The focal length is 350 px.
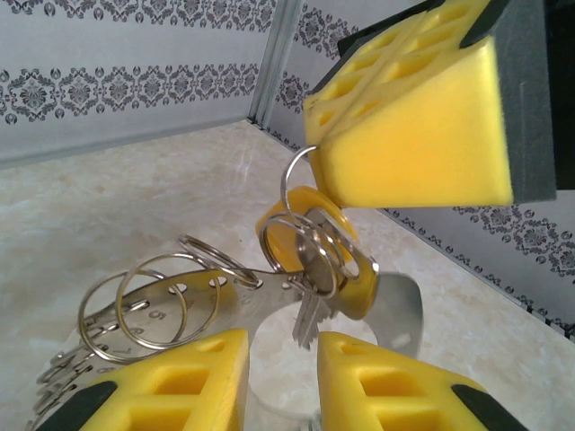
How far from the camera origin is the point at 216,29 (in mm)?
620

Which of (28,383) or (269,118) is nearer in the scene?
(28,383)

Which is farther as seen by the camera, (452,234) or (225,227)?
(452,234)

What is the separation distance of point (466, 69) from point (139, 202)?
460 mm

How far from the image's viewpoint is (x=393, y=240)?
1.894 ft

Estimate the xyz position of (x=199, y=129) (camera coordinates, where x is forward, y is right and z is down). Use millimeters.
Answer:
(695, -161, -175)

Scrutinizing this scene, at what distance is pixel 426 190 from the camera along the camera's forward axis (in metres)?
0.073

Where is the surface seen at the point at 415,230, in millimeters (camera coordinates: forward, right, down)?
(696, 264, 23)

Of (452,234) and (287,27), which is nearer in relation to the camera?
(452,234)

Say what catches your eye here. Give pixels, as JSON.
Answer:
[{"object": "split ring", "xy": [290, 176]}]

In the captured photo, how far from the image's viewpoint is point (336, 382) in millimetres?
67

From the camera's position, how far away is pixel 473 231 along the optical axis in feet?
2.075

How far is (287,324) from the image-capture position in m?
0.387

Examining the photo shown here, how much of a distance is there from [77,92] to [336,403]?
1.869 feet

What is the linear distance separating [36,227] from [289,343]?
12.01 inches

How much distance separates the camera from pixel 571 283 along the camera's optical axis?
22.18 inches

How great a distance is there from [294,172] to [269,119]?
243 mm

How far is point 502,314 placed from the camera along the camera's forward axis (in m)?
0.511
